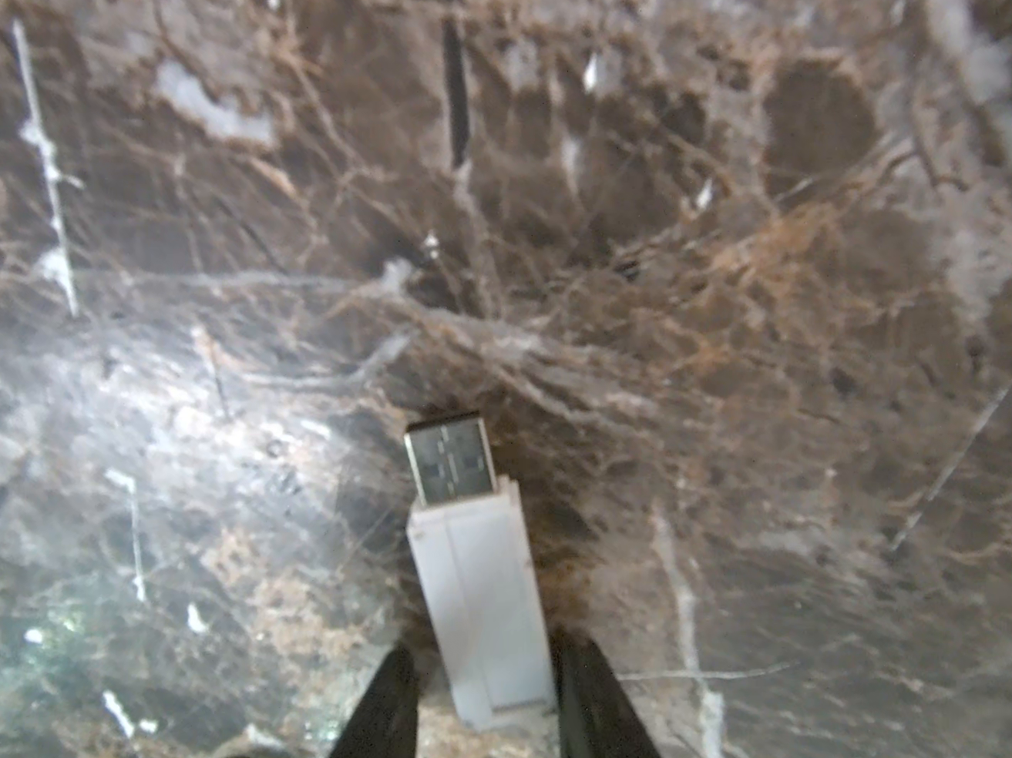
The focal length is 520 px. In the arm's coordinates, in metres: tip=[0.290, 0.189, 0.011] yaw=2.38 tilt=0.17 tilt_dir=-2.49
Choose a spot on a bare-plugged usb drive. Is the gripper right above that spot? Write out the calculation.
Bare-plugged usb drive: at (485, 626)
Where the gripper would land: (493, 670)
Gap right in the image ≈ -0.002 m
Gap up in the image ≈ 0.019 m
Image right, in the arm's axes = (cos(yaw), sin(yaw)) = (cos(2.38), sin(2.38)) = (-0.724, 0.690)
Image up, in the arm's axes = (-sin(yaw), cos(yaw)) = (-0.690, -0.724)
Move = gap right × image right + gap up × image up = -0.002 × (-0.724, 0.690) + 0.019 × (-0.690, -0.724) = (-0.012, -0.015) m
Target = tip + move = (0.290, 0.189) + (-0.012, -0.015) = (0.278, 0.174) m
Length of the move = √((-0.012)² + (-0.015)²) = 0.019 m
Lined up (within 0.02 m)? 0.019 < 0.02, so yes
